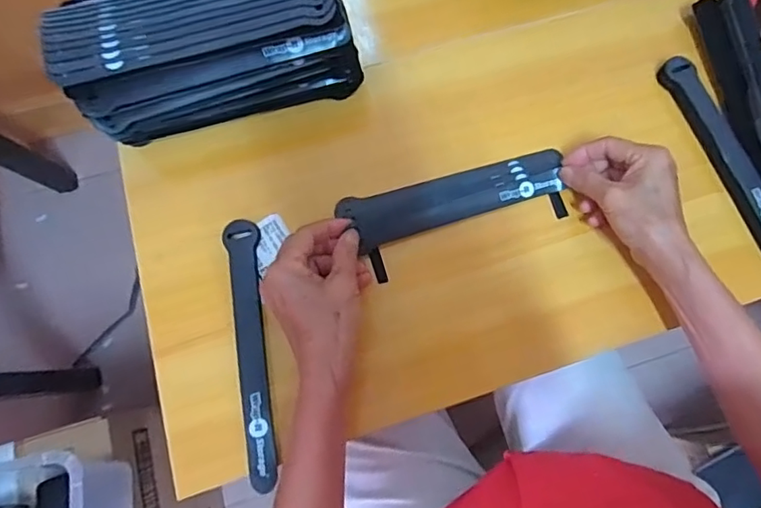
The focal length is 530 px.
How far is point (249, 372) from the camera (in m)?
0.40
